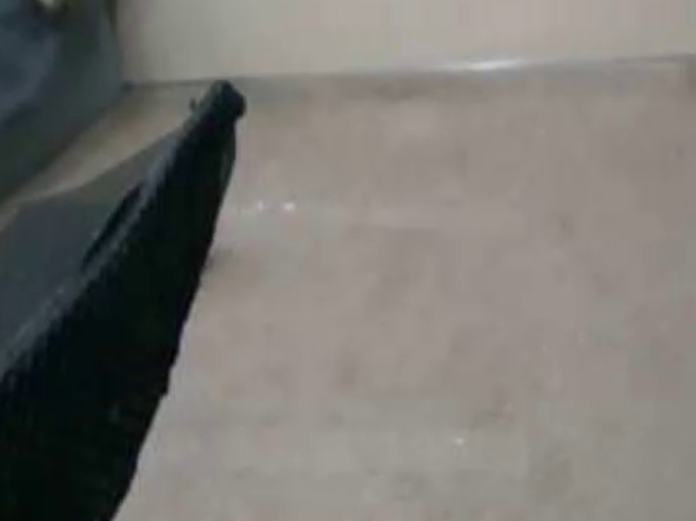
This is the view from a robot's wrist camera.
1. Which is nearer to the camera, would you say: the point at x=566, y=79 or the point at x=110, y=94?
The point at x=566, y=79
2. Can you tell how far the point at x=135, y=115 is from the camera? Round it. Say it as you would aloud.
Five feet
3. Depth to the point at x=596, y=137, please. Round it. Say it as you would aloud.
Four feet
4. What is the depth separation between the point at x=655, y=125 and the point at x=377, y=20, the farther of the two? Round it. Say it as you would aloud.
One foot
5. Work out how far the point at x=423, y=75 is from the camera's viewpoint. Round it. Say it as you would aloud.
Five feet
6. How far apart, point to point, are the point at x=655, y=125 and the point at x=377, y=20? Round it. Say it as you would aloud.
Two feet
